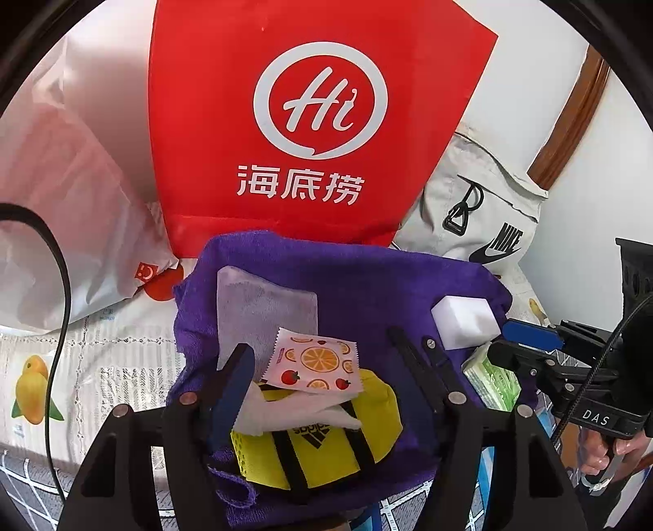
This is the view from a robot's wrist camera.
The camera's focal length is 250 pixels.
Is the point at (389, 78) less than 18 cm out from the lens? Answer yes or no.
yes
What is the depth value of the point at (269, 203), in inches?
Its depth is about 7.3 in.
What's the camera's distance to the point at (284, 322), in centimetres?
Around 19.3 cm.
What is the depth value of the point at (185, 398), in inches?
Roughly 2.8 in.
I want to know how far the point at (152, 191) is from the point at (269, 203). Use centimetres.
It's about 20.1 cm.
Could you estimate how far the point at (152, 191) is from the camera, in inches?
The point at (152, 191) sits about 10.0 in away.
